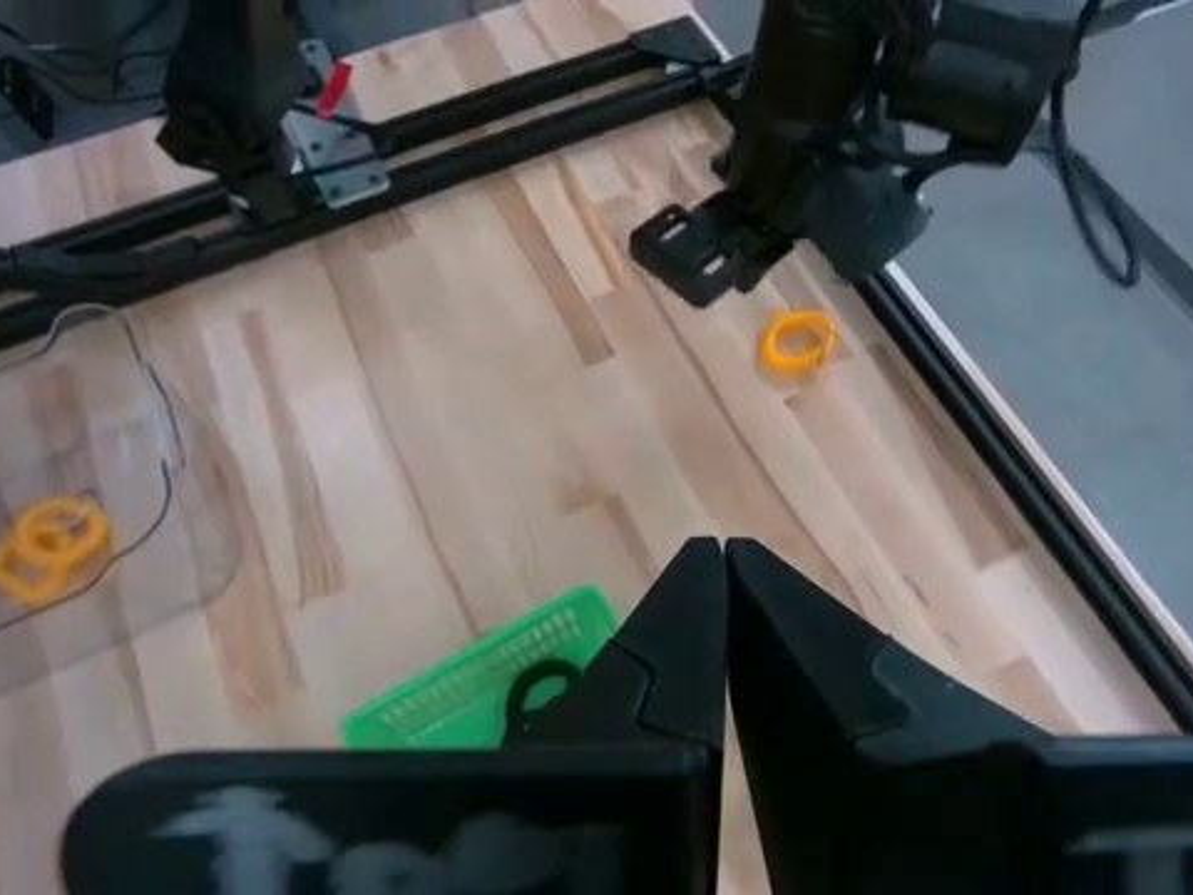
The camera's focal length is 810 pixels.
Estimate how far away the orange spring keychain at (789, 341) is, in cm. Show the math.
Real size ~ 5.3 cm
Edges: (761, 341), (836, 341)
Size in pixels = 836 - 761 = 75 px
Depth = focal length * real size / size in pixels = 810 * 5.3 / 75 = 57.2 cm
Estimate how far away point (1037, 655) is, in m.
0.482
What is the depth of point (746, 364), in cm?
56.9
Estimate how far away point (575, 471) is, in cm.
53.3
